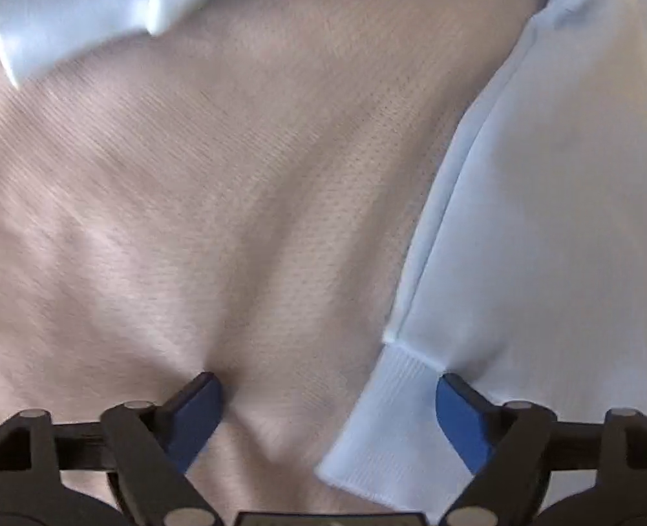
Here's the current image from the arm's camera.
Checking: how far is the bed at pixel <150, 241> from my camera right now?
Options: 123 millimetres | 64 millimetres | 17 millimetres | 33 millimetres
123 millimetres

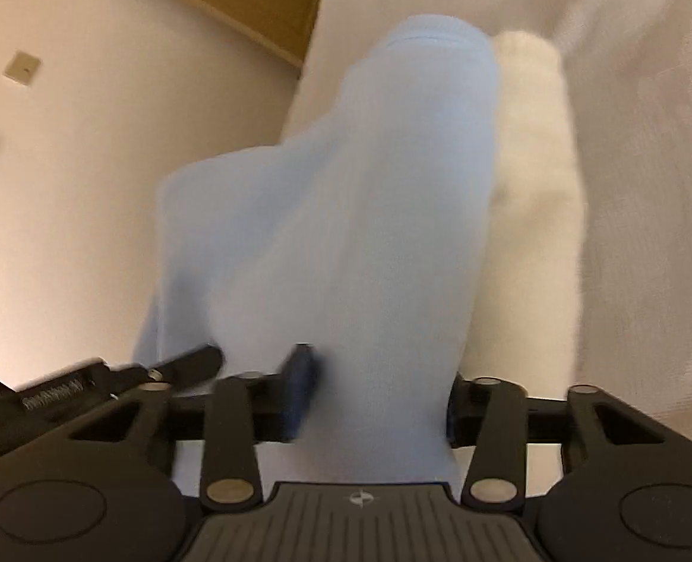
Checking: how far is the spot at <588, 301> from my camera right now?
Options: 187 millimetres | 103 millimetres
187 millimetres

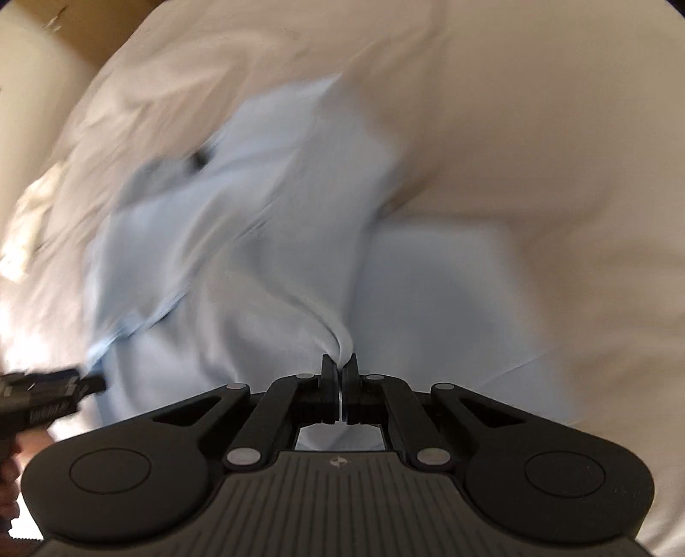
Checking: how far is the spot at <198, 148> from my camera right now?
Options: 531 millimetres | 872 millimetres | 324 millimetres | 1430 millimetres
324 millimetres

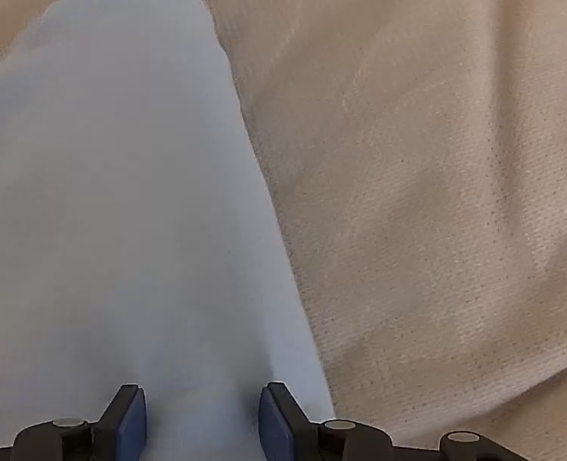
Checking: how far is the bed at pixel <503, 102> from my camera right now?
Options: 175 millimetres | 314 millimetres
175 millimetres

